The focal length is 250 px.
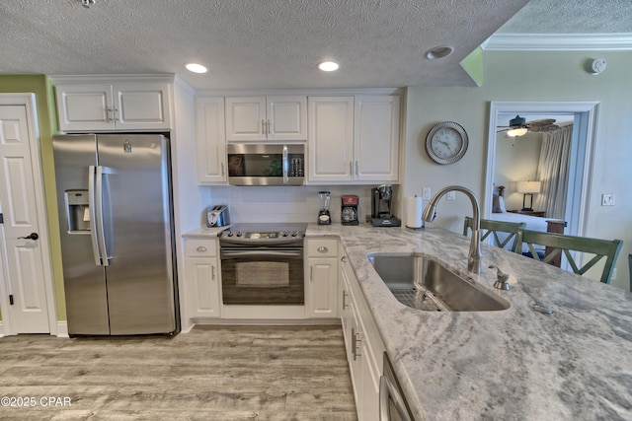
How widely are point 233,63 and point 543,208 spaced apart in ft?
19.4

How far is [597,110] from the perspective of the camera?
2.38 meters

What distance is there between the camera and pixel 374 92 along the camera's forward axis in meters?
2.47

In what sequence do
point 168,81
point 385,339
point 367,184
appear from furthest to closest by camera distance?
point 367,184
point 168,81
point 385,339

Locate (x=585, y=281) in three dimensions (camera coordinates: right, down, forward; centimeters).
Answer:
(120, 32, 110)

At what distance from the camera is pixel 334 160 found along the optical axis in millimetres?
2562

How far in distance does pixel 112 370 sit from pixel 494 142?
12.5 feet

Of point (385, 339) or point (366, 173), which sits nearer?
point (385, 339)

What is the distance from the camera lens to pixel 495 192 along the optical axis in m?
4.96

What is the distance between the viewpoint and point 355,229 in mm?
2416

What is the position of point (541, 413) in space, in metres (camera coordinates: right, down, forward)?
(0.42, 0.38, 0.46)

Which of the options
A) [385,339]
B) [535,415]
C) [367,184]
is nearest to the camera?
[535,415]

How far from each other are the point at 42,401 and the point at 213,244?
1412 mm

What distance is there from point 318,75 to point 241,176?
1.21m

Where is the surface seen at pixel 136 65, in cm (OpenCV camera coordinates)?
(-142, -115, 196)

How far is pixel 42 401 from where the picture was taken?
158 centimetres

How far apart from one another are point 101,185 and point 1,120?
1131 mm

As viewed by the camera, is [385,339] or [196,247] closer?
[385,339]

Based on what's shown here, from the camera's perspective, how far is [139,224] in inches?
83.1

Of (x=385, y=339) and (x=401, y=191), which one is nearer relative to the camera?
(x=385, y=339)

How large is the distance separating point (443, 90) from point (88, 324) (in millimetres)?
3946

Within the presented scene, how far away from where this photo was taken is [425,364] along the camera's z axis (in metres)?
0.59

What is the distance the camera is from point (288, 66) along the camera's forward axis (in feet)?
6.48
